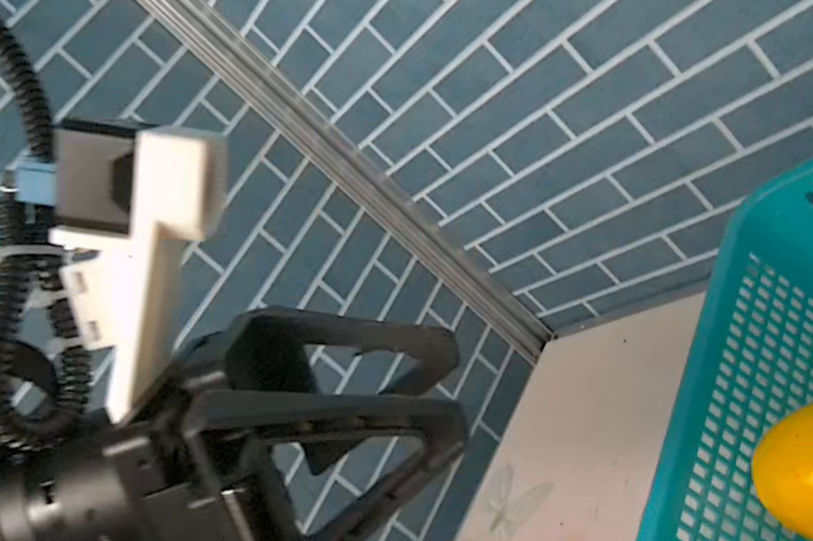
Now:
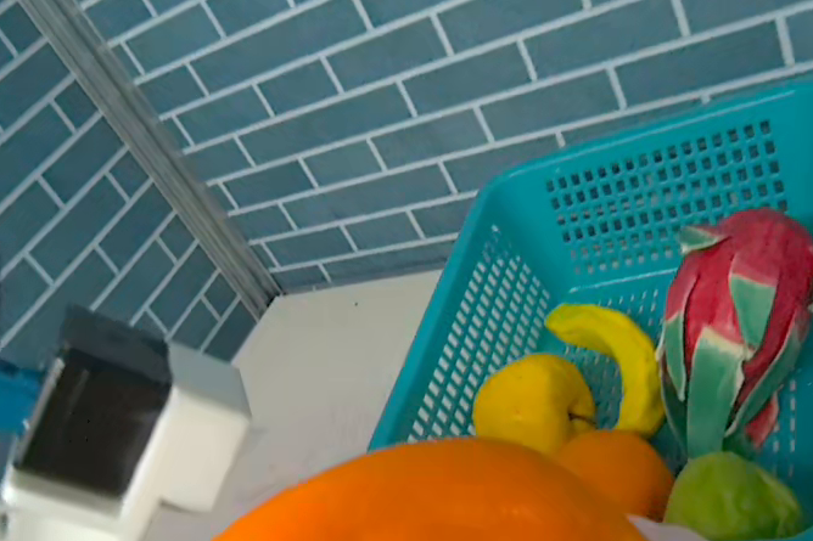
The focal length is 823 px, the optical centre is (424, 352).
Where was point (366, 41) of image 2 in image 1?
[589, 85]
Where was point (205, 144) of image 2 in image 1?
[456, 214]
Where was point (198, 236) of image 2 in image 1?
[466, 299]
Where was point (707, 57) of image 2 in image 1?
out of view
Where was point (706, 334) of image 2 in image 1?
out of view
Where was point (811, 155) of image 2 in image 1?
out of view
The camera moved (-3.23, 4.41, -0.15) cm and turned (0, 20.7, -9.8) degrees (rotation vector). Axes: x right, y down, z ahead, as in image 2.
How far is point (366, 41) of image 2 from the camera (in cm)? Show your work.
Match in image 1: (589, 85)
Lens distortion: small, but non-square pixels can throw off triangulation
Estimated depth: about 71.8 cm
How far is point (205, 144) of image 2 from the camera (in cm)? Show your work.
Match in image 1: (456, 214)
Lens distortion: small, but non-square pixels can throw off triangulation
Estimated depth: about 89.1 cm
